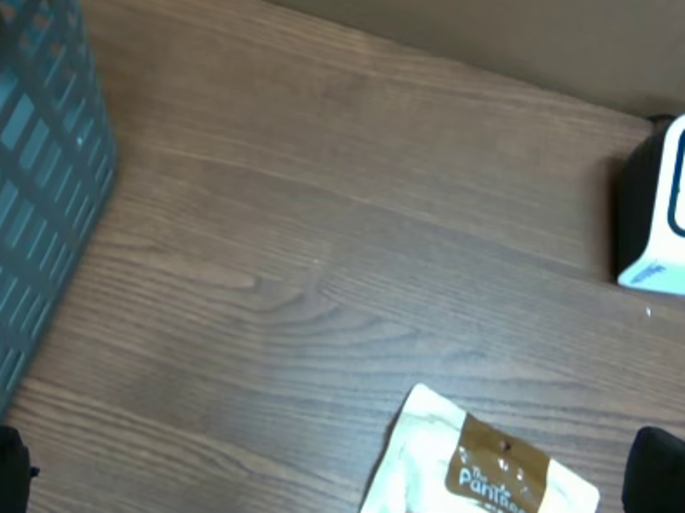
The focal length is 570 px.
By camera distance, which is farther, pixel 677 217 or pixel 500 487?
pixel 677 217

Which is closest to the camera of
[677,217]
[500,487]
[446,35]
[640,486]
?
[640,486]

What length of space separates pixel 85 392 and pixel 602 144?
475mm

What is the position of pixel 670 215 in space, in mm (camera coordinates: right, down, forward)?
(238, -30, 418)

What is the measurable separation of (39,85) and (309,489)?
305mm

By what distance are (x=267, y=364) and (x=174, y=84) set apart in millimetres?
255

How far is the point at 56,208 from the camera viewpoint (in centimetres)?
32.6

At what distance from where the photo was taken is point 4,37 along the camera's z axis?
225mm

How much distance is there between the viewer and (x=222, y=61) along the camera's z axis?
0.495 meters

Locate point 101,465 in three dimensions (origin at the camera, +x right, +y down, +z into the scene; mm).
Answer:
(-168, 146, 383)

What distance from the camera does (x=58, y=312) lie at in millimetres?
411

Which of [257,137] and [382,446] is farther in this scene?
[257,137]

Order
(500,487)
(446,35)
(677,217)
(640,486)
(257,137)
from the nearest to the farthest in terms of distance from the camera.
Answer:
(640,486), (500,487), (677,217), (257,137), (446,35)

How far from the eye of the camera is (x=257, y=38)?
50.7 cm

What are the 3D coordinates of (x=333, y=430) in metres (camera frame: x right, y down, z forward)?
(-0.007, 0.127, 0.409)

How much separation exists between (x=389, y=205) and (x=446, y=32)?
0.566 ft

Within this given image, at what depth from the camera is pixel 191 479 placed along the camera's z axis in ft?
1.271

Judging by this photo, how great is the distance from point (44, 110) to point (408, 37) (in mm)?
343

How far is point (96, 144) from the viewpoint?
0.357m

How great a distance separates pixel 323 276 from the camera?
1.457ft

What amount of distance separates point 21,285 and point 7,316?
19mm

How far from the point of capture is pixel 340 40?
51.6cm
